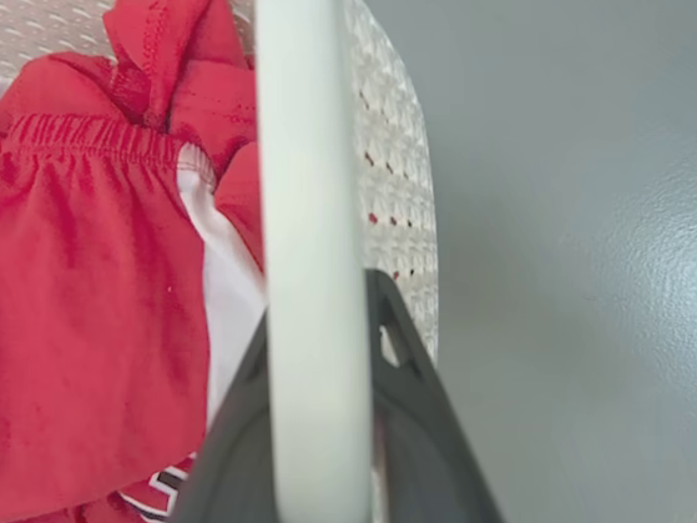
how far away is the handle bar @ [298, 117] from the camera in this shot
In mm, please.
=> 71 mm
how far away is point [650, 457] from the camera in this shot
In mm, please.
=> 191 mm
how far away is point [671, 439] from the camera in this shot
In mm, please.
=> 189 mm
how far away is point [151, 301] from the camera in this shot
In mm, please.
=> 172 mm
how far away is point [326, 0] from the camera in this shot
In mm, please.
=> 73 mm
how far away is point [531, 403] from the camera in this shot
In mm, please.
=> 202 mm
